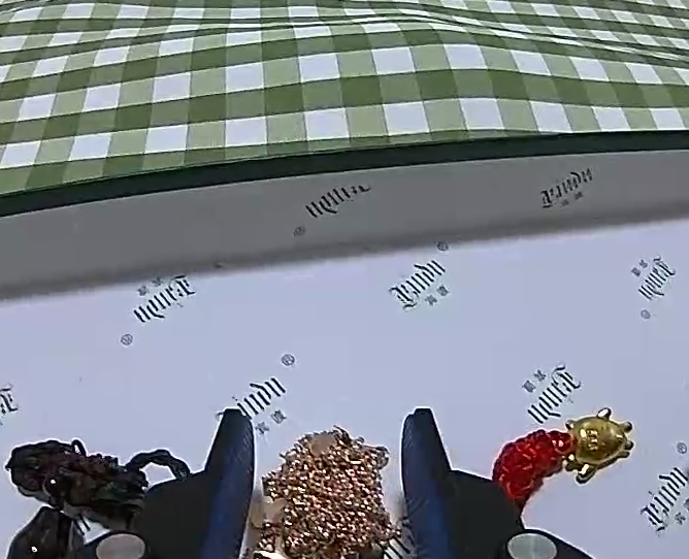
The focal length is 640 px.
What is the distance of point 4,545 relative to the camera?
12.7 cm

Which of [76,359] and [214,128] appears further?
[214,128]

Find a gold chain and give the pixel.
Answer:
(328,500)

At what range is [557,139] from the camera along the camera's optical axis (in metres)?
0.174

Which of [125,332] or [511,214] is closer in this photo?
[125,332]

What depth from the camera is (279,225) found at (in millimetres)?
176

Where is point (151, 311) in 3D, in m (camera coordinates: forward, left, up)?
(0.171, 0.054, -0.009)

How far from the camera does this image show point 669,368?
167mm

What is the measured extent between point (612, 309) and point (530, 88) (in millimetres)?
103

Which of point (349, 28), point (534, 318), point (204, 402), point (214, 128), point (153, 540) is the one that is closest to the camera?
point (153, 540)

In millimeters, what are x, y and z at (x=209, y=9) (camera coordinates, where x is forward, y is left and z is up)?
(298, 68, 137)

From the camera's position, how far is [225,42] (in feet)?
0.820

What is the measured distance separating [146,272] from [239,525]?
96mm

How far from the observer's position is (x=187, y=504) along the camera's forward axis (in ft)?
0.300

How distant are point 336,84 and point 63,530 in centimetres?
18.0

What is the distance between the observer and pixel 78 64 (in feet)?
0.811

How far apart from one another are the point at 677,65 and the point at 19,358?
298 mm

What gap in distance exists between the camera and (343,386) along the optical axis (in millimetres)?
160
